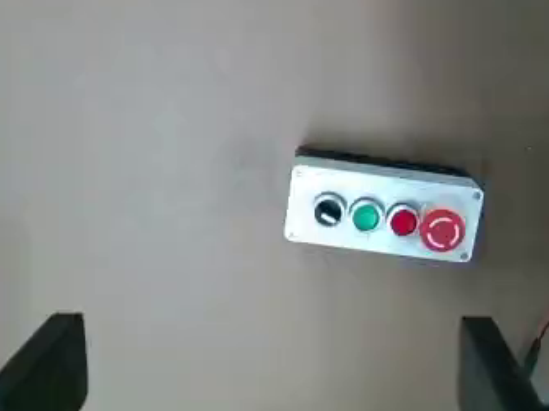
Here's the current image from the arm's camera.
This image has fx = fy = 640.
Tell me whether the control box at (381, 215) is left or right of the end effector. right
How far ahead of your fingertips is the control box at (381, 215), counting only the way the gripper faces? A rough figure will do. approx. 39 cm
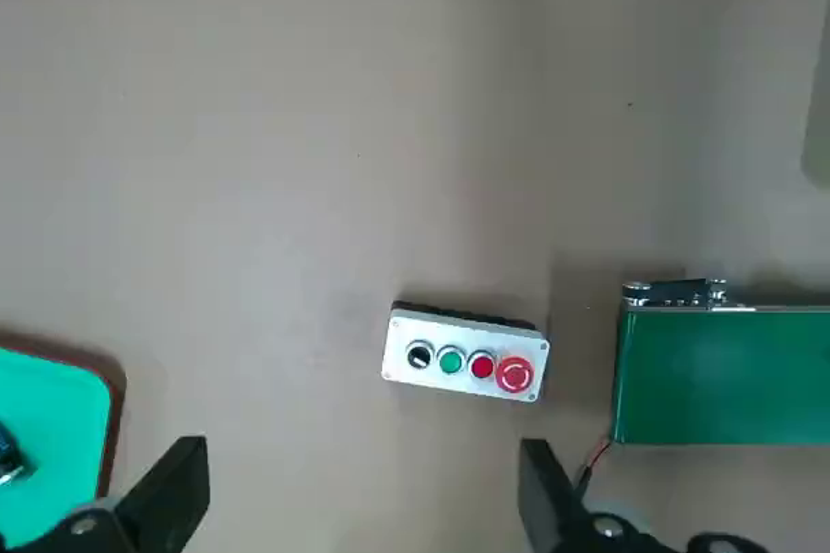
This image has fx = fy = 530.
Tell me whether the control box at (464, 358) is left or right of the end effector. right
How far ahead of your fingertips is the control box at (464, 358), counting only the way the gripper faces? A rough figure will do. approx. 39 cm
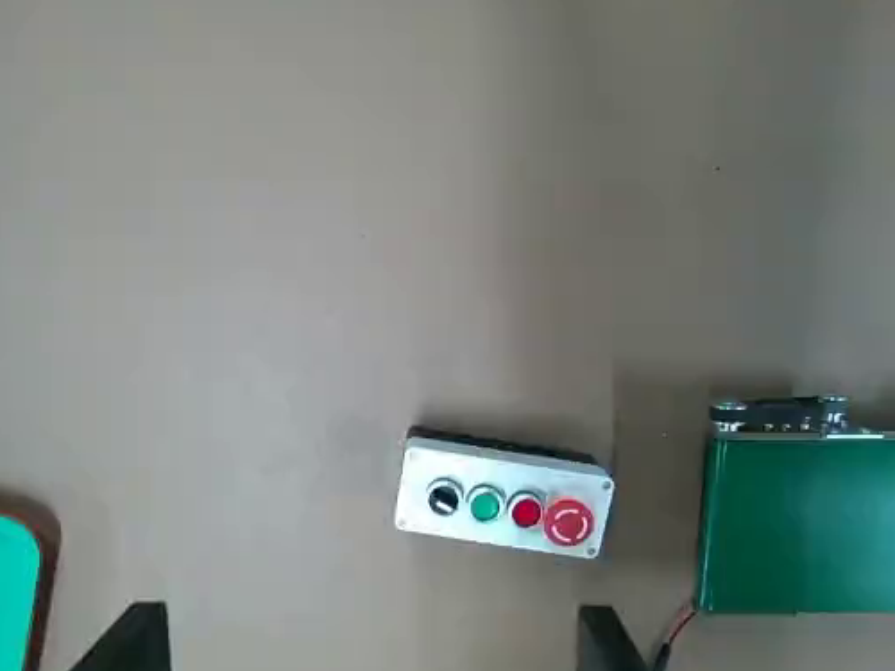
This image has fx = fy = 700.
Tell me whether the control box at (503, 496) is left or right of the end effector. right
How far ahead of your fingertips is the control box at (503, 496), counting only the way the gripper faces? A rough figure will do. approx. 39 cm
